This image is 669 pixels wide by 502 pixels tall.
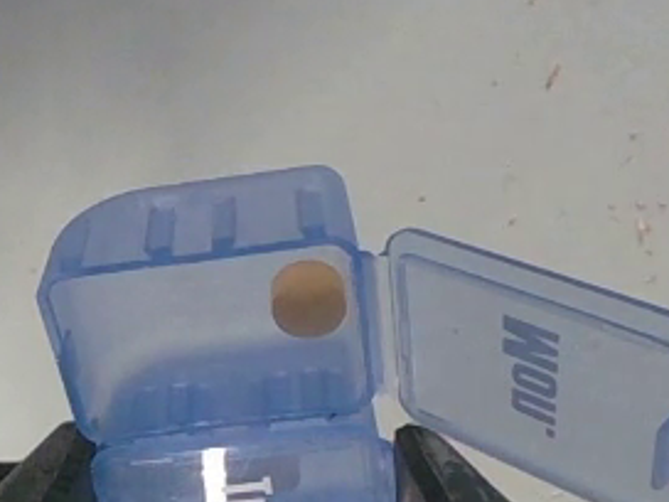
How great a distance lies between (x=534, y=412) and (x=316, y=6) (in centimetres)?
13.7

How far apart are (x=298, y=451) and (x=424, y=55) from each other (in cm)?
13.6

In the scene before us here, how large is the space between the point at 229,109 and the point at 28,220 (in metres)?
0.077

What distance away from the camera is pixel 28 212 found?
0.305 metres

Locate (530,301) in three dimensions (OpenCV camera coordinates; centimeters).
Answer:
(2.6, 0.7, 14.3)

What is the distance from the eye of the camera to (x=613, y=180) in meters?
0.241

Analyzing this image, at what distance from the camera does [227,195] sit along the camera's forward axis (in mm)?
136

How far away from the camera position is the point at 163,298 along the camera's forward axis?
0.127 m

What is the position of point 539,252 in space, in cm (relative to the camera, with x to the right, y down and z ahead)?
(4.7, 0.1, 25.2)

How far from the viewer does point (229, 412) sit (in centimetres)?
13.1

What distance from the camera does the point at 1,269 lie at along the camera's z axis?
31.6 centimetres

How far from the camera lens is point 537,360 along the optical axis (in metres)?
0.145

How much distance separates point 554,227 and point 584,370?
106mm

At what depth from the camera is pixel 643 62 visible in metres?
0.231

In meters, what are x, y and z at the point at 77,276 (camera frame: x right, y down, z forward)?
(-0.031, 0.003, 0.125)

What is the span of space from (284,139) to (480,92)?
5.1 cm

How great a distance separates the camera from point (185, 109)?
10.83 inches
